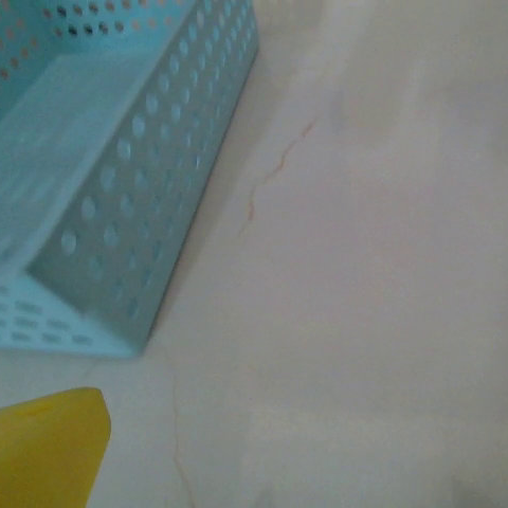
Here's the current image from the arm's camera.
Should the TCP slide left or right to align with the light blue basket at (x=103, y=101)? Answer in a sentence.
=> Compared with the jaws, the light blue basket at (x=103, y=101) is off to the left.
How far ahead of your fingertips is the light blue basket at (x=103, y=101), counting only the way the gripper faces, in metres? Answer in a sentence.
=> Depth-wise, along the approach, the light blue basket at (x=103, y=101) lies in front of the fingers by 0.259 metres.
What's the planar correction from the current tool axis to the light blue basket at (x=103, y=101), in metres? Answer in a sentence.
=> The in-plane displacement from the gripper axis to the light blue basket at (x=103, y=101) amounts to 0.157 metres to the left and 0.041 metres up.
